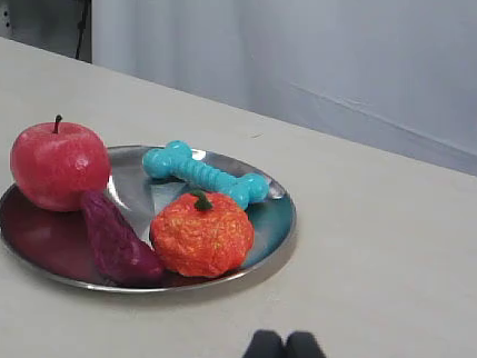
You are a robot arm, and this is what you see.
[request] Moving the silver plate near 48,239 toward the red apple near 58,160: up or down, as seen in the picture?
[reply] Up.
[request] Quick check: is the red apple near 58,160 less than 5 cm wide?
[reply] No.
